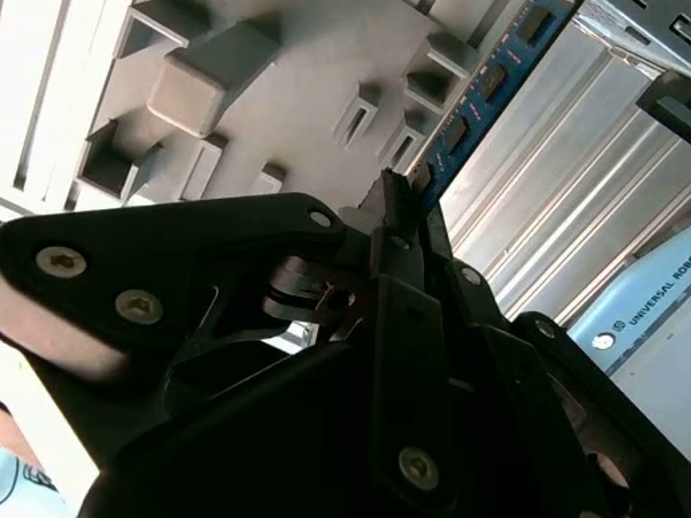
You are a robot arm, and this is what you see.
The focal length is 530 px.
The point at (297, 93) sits 36 centimetres from the camera.
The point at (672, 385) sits 45 centimetres from the camera.
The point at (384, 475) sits 6 centimetres from the camera.
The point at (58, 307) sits 7 centimetres from the camera.
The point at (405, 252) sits 12 centimetres from the camera.
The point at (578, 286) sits 43 centimetres from the camera.
